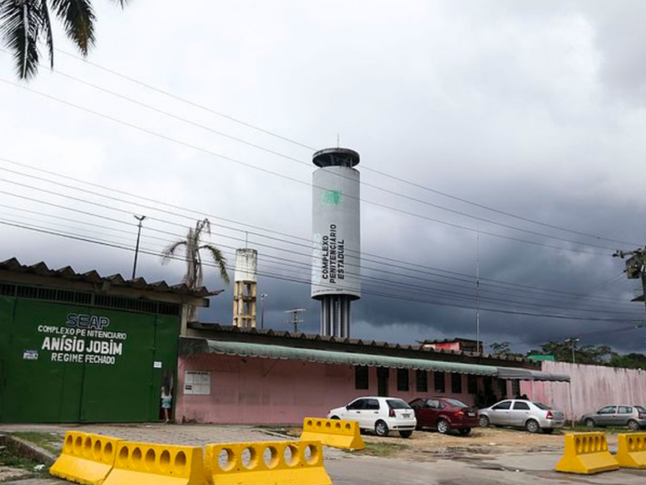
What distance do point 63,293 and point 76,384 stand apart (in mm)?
3007

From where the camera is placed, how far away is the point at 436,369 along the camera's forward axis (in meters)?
32.1

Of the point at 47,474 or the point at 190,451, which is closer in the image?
the point at 190,451

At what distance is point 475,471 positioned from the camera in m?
14.2

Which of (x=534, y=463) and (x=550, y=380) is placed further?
(x=550, y=380)

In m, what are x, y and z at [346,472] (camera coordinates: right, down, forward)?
(0.48, 4.70, 13.20)

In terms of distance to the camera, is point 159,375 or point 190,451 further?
point 159,375

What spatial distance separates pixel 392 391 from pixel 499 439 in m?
7.93

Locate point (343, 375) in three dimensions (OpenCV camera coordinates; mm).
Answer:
(927, 6101, 29567)

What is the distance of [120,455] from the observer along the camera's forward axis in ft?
33.5

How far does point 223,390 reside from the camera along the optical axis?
2481 cm

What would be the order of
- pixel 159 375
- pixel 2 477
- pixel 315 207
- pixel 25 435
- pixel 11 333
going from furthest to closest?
pixel 315 207 → pixel 159 375 → pixel 11 333 → pixel 25 435 → pixel 2 477

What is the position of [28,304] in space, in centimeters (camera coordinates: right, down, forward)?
(-932, 196, 1995)

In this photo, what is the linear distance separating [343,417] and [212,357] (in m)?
5.46

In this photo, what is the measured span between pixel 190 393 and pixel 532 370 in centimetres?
2145

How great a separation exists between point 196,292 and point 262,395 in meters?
5.39

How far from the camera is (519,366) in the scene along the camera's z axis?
1584 inches

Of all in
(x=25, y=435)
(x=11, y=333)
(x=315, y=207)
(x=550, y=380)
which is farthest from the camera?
(x=315, y=207)

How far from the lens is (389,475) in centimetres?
1306

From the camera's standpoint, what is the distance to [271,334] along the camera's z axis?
26.7 m

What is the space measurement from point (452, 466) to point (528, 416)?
1604cm

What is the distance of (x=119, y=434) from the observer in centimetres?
1768

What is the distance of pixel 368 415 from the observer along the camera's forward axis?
2356cm
